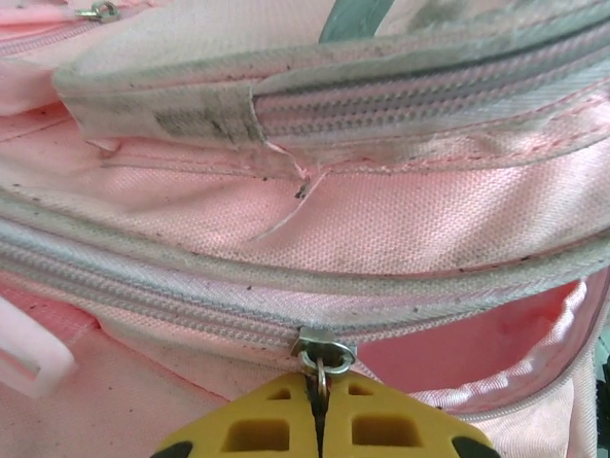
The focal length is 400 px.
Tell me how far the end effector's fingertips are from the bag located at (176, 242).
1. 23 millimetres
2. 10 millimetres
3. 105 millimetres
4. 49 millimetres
4. 49 millimetres
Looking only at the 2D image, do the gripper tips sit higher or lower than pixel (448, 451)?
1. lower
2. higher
2. higher
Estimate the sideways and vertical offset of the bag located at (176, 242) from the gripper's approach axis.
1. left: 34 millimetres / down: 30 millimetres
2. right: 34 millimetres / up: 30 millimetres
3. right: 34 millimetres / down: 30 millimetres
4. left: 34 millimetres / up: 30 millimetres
4. left: 34 millimetres / up: 30 millimetres
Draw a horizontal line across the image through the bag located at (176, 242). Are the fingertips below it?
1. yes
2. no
1. yes
